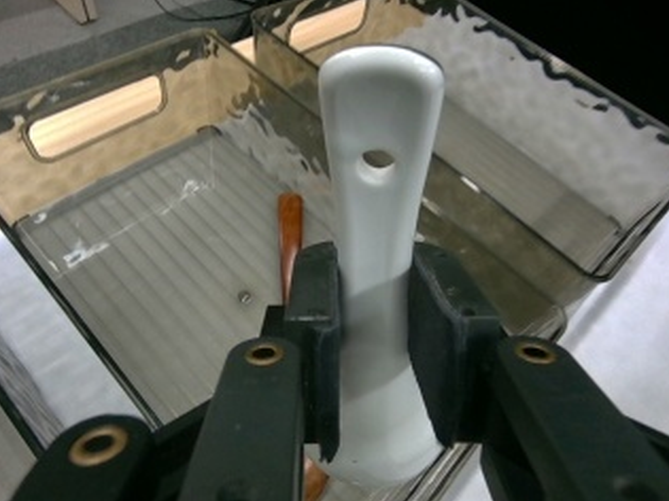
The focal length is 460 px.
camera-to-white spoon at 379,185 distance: 90 millimetres
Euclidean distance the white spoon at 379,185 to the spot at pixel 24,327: 232 millimetres
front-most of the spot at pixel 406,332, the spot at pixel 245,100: The spot at pixel 406,332
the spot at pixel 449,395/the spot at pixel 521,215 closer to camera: The spot at pixel 449,395
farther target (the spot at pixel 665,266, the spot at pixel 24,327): The spot at pixel 665,266
